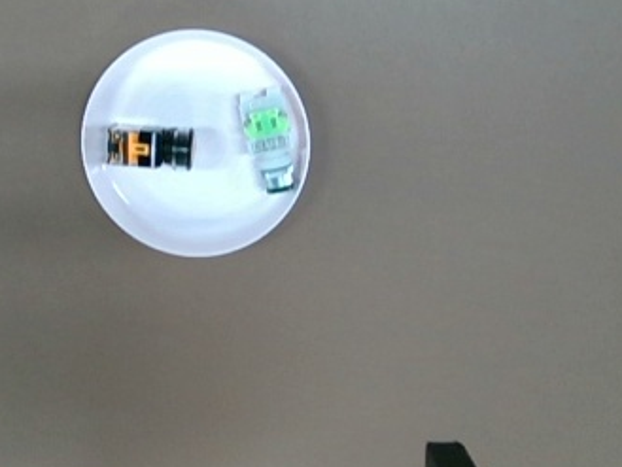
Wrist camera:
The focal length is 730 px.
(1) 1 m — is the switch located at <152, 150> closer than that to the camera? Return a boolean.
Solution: true
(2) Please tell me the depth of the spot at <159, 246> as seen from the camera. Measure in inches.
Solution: 23.9 in
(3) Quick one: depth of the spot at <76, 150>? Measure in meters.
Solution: 0.595 m
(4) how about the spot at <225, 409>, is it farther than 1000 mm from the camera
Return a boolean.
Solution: false
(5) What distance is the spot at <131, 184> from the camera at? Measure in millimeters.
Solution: 599 mm
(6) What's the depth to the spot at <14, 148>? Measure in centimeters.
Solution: 59.2 cm
